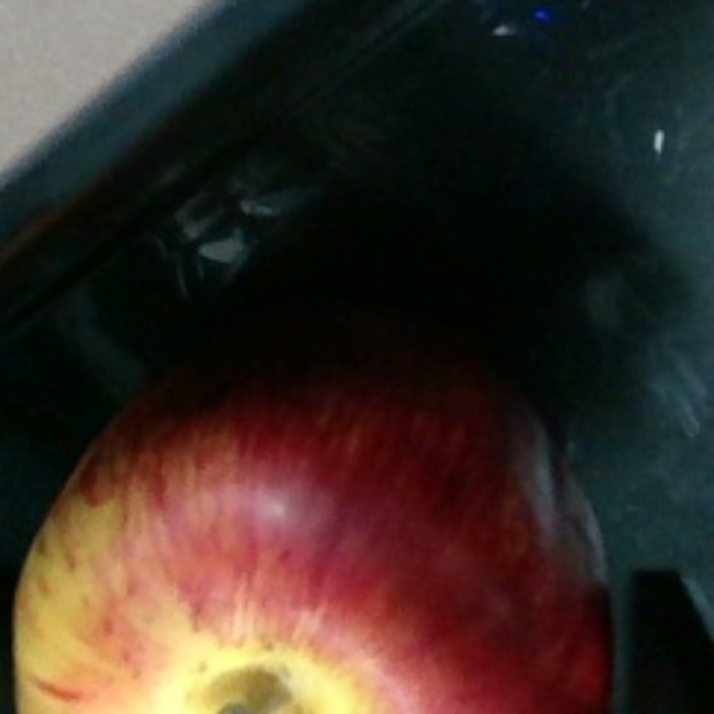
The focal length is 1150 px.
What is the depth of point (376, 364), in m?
0.134
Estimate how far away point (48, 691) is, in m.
0.125
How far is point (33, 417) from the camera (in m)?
0.193
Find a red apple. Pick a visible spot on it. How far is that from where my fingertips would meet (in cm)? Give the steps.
Where the fingertips would meet: at (324, 648), depth ≈ 16.4 cm
Red apple: at (314, 647), depth ≈ 11.7 cm
Ahead = object depth - fingertip depth = 11.7 - 16.4 = -4.7 cm
Right of the fingertips ≈ 0.2 cm
Down from the fingertips ≈ -1.8 cm
Straight-line distance = √(ahead² + right² + down²) = √((-4.7)² + 0.2² + (-1.8)²) = 5.0 cm
